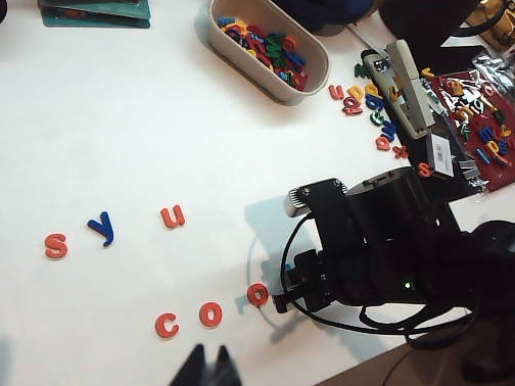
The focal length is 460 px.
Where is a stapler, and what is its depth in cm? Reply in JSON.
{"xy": [392, 67], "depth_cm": 76.3}
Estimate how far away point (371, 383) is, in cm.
136.2
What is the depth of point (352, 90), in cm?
74.0
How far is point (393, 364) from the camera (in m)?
1.419
